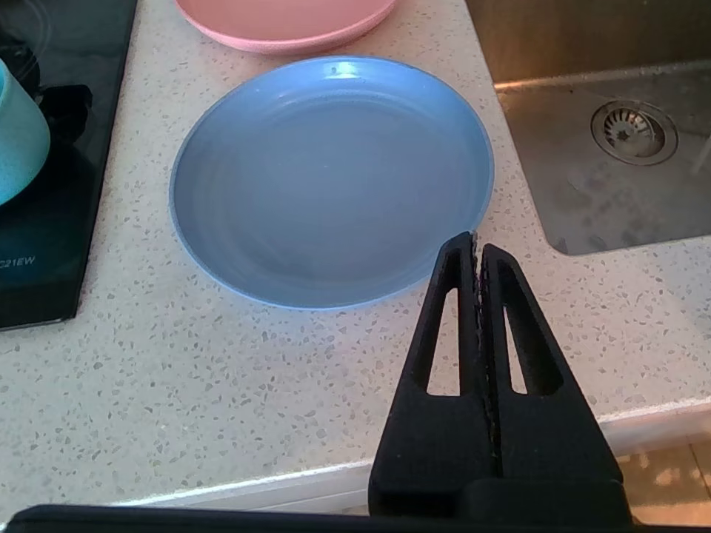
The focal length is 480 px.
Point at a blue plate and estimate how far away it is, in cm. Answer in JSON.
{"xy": [334, 169], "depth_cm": 32.1}
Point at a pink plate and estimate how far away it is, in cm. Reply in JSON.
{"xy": [265, 27], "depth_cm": 38.9}
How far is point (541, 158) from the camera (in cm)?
61.7
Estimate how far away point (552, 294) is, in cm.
28.6
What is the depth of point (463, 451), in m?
0.077
